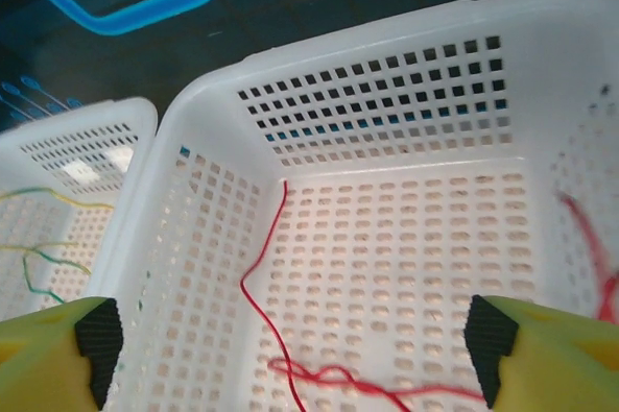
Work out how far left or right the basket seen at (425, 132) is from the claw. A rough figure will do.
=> 9 centimeters to the right.
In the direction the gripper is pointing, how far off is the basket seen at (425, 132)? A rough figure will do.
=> 18 centimeters.
